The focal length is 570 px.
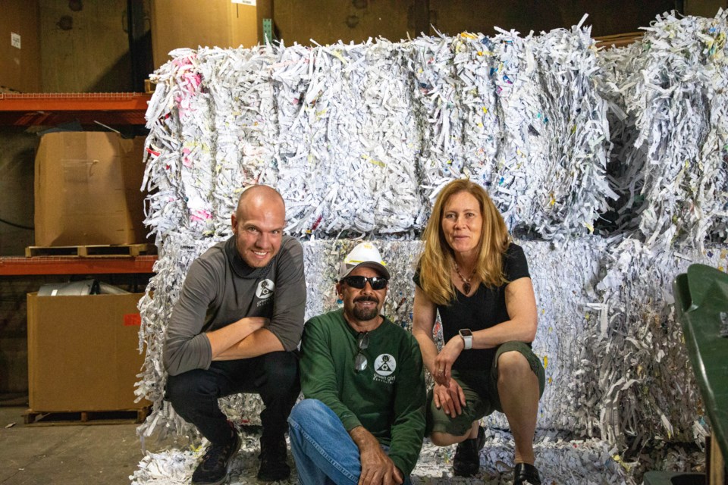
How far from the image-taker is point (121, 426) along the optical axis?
11.1ft

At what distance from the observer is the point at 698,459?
2375 millimetres

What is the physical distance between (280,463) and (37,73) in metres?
3.56

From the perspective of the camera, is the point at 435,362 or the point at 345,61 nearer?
the point at 435,362

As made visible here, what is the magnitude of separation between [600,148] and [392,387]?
1.49 metres

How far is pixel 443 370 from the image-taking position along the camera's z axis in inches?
79.4

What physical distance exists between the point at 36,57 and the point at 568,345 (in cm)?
419

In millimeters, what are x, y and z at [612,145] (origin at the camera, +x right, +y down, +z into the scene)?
(1157, -454, 2656)

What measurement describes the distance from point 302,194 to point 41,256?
6.22ft

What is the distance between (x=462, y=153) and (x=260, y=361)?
1.32m

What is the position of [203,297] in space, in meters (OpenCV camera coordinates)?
(-0.63, 0.22, 2.24)

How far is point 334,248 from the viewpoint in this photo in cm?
269

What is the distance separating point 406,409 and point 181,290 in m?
1.13

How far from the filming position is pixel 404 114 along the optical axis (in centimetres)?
275

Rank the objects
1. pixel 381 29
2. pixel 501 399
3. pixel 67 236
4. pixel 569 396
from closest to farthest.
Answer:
pixel 501 399, pixel 569 396, pixel 67 236, pixel 381 29

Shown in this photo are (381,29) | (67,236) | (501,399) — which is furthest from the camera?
(381,29)

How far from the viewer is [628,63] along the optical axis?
8.66 ft

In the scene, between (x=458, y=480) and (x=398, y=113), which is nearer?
(x=458, y=480)

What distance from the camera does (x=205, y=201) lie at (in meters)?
2.79

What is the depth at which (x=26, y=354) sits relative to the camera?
429cm

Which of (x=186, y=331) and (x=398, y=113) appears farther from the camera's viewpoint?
(x=398, y=113)

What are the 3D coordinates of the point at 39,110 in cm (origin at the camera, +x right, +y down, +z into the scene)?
(-209, -85, 368)

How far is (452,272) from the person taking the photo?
7.34 feet
